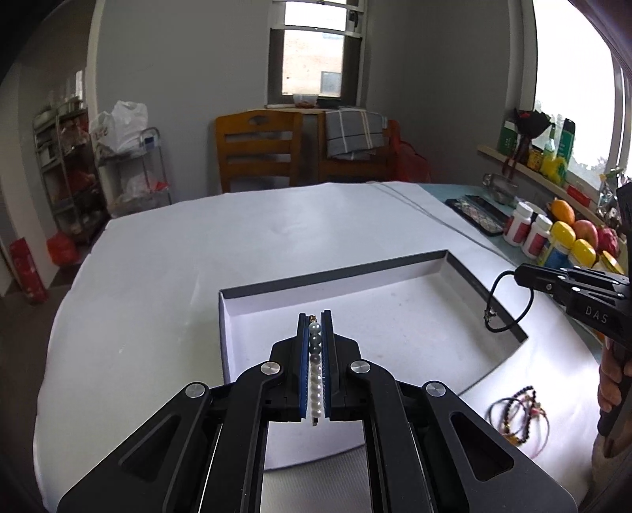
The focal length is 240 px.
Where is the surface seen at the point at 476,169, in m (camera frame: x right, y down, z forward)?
(0.744, -0.425, 0.894)

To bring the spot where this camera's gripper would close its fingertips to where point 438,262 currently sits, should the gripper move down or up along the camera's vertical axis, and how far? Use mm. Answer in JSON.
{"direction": "up", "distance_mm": 32}

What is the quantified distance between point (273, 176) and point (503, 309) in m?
1.143

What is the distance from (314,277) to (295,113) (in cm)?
99.8

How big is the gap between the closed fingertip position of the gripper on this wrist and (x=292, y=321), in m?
0.127

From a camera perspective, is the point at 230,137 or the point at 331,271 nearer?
the point at 331,271

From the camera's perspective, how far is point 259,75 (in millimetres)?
891

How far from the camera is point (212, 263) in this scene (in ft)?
1.052

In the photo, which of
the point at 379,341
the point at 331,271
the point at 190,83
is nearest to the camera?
the point at 379,341

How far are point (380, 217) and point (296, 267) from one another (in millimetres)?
215

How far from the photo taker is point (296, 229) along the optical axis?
39.8cm

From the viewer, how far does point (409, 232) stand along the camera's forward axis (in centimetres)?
41.1

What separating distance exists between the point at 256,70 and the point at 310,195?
884mm

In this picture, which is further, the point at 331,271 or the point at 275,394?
the point at 331,271

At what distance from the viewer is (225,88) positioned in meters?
0.872

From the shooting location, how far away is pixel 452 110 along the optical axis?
88.7 centimetres

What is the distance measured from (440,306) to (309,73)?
132.2cm

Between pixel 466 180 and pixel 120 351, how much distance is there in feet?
4.296

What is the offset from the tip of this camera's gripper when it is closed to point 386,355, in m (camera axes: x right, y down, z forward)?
(0.070, 0.059, 0.090)

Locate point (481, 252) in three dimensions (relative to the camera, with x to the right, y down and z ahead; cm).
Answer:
(31.0, -1.5, 37.9)

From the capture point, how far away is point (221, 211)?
43.9 centimetres

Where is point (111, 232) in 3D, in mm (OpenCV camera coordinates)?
(-428, -59, 372)

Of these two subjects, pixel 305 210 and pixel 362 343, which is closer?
pixel 362 343

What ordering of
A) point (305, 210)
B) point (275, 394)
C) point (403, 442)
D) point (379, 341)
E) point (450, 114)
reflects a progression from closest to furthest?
point (403, 442)
point (275, 394)
point (379, 341)
point (305, 210)
point (450, 114)

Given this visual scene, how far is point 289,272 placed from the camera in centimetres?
31.6

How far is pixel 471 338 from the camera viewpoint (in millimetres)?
232

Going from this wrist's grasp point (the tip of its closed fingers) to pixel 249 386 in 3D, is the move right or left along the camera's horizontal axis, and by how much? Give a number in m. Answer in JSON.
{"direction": "left", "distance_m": 0.019}
